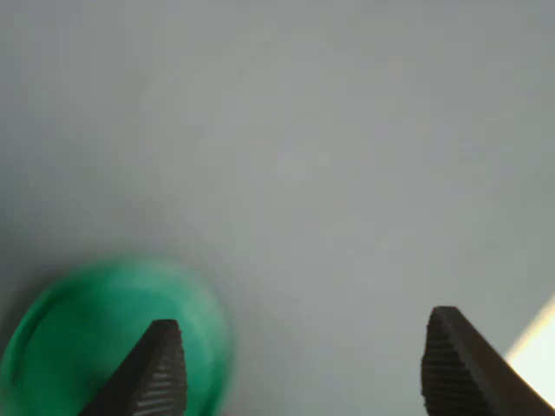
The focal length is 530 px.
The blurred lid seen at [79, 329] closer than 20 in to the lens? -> Yes.
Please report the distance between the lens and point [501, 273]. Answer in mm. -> 279 mm.
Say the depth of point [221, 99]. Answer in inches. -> 8.5 in.
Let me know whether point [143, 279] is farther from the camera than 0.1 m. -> Yes.
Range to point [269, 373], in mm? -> 243 mm.
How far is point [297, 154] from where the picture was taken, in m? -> 0.232 m.
